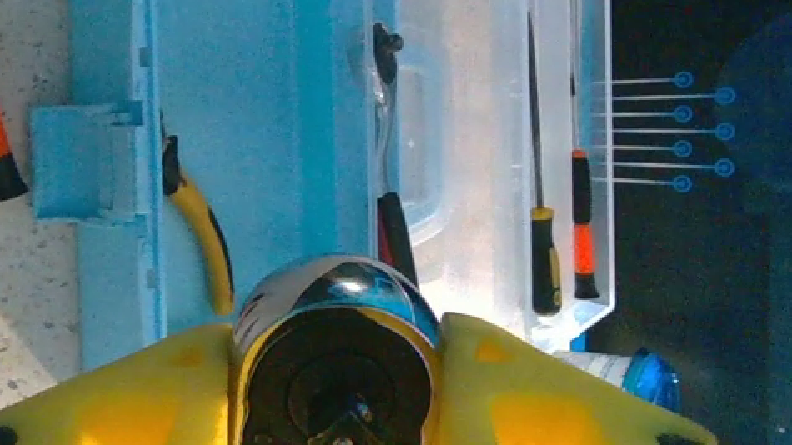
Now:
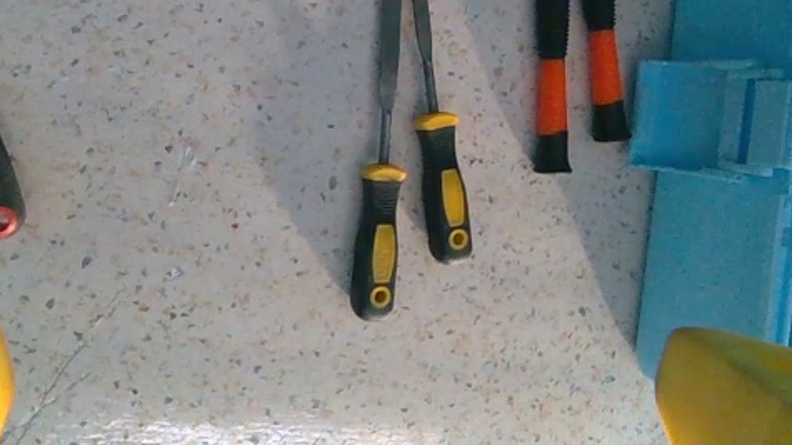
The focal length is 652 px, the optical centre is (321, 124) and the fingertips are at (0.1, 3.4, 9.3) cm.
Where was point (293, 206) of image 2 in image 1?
out of view
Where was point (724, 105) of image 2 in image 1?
[97, 151]
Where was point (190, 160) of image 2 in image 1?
out of view
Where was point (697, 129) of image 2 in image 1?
[84, 176]
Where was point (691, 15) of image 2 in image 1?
[79, 55]
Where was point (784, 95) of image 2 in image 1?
[129, 140]
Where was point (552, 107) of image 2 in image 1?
out of view
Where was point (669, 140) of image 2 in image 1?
[67, 189]
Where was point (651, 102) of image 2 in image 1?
[46, 151]
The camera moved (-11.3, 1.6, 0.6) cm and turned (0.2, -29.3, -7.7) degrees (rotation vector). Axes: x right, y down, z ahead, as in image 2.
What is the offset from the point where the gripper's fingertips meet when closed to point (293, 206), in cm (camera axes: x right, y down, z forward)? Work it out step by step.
Match in image 1: out of view, so can't triangulate
Estimated depth: about 25.1 cm
Right of the camera = (x - centre x) * depth / focal length = (293 - 321) * 25.1 / 652 = -1.1 cm
Down from the camera = (y - centre y) * depth / focal length = (206 - 124) * 25.1 / 652 = 3.2 cm
From the fingertips = (right, down, depth) - fingertips = (-1.1, 3.2, 25.1) - (0.1, 3.4, 9.3) = (-1.2, -0.2, 15.8) cm
Between the fingers? no
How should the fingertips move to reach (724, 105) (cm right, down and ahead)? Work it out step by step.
Match in image 1: (97, 151)
Lens distortion: small
Without the rotation = (97, 151) rotated by (-0.2, 29.3, 7.7) degrees = (437, 145)
Parallax in x = 437 - 724 = -287 px
Pixels from centre = 437 - 321 = 116 px
Depth = (focal length * move right - pixels from centre * move ahead) / parallax = (652 * (-11.3) - 116 * 0.6) / (-287) = (-7367.6 - 69.6) / (-287) = -7437.2 / (-287) = 25.9 cm
Right of the camera: about 16.2 cm
Down from the camera: about -0.7 cm
From the fingertips = (right, down, depth) - fingertips = (16.2, -0.7, 25.9) - (0.1, 3.4, 9.3) = (16.1, -4.1, 16.6) cm
Between the fingers? no
